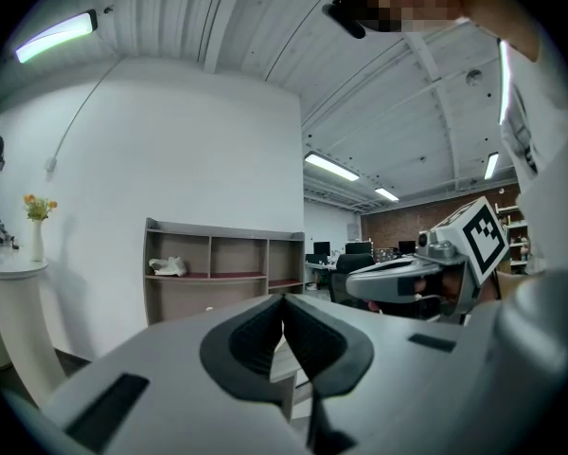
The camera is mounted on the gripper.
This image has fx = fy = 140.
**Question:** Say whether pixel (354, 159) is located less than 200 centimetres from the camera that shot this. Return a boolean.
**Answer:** False

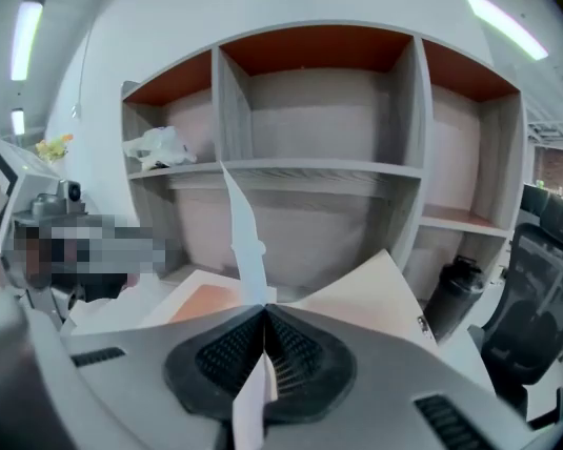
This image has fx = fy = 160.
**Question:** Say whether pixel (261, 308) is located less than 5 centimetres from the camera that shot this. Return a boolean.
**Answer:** False

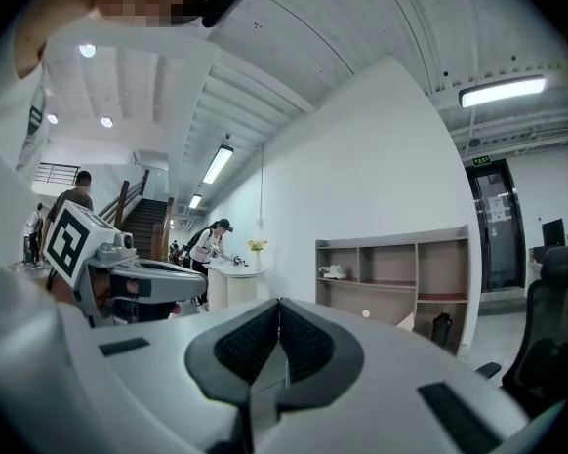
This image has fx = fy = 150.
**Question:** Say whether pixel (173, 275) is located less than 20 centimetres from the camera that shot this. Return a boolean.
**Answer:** True

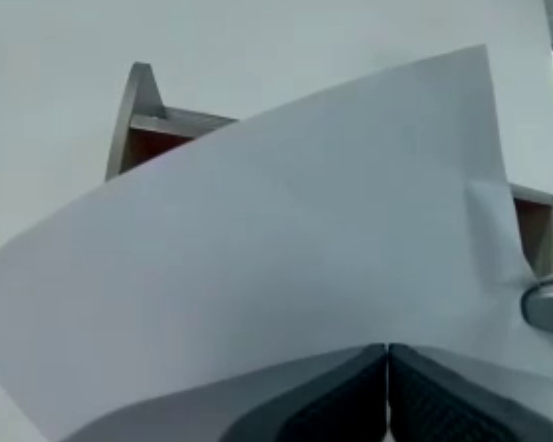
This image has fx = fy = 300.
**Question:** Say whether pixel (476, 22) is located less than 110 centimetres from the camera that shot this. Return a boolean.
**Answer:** True

